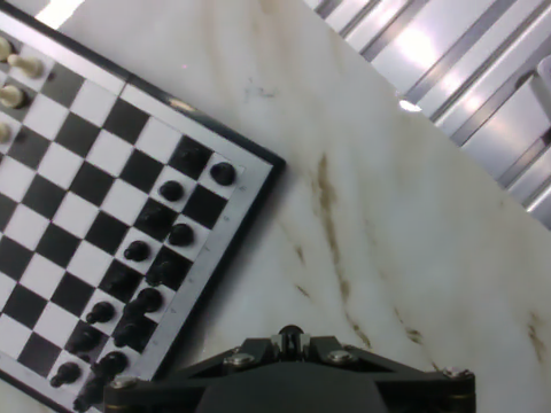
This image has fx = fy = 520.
Input: Depth-wise, which is further back, the spot at (349, 61) or the spot at (403, 386)?
Output: the spot at (349, 61)
Input: Give me the direct distance from the spot at (335, 157) to the spot at (470, 304). [centimeters]
Output: 12.8 cm
Input: what depth is the spot at (444, 309) at
[centimeters]
Output: 33.1 cm
Input: How far into the scene is the spot at (335, 157), counting from the camera (centimeters)?
Output: 33.3 cm
Input: how far the spot at (444, 309) from the spot at (263, 141)
[centimeters]
Output: 15.9 cm
Input: Need depth of the spot at (263, 141) from the camera. [centimeters]
Output: 33.6 cm
